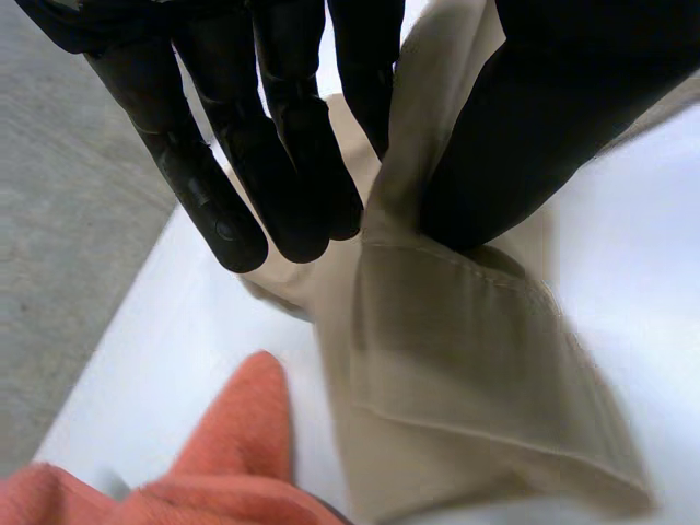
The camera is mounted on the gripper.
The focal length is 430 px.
Can you tell how far the spot at pixel x=84, y=411 is from the camera?
[A] 1064mm [B] 515mm

B

Going by depth from the camera, is the spot at pixel x=312, y=328 the nearer one relative to the spot at pixel x=113, y=348?
[A] Yes [B] No

A

the spot at pixel x=6, y=361 further than 300mm from cam
[A] No [B] Yes

B

Report the depth value at the spot at pixel x=8, y=273.
[A] 730mm [B] 1038mm [C] 361mm [D] 513mm

D

Depth reading at the spot at pixel x=271, y=485?
[A] 246mm [B] 389mm [C] 615mm

A

Could you check if the spot at pixel x=255, y=510 is closer to the camera than 400mm?
[A] No [B] Yes

B

Length of the straight line joining the spot at pixel x=271, y=485 and the spot at pixel x=255, y=510?

15mm

